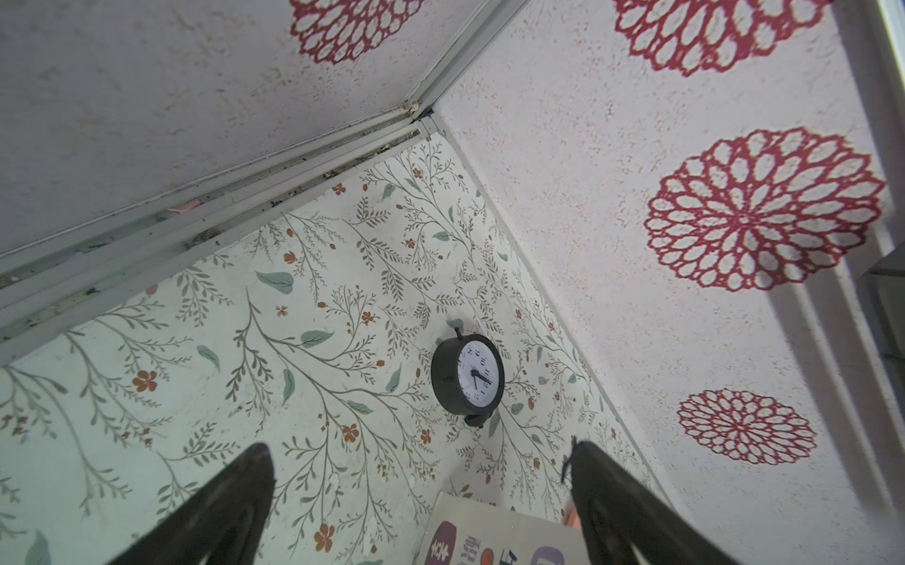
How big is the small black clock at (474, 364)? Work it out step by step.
Actual size: about 9.3 cm
Endpoints: (445, 408), (491, 341)
Size in the image = sqrt((491 - 445)^2 + (408 - 341)^2) = 81 px
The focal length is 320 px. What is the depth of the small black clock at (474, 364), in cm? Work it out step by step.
Depth = focal length * actual size / size in the image = 320 * 9.3 / 81 = 36.7 cm
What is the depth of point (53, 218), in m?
0.23
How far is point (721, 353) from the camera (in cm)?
50.6
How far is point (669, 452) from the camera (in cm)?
65.9
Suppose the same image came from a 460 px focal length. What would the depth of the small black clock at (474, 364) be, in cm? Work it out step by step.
Depth = focal length * actual size / size in the image = 460 * 9.3 / 81 = 52.8 cm
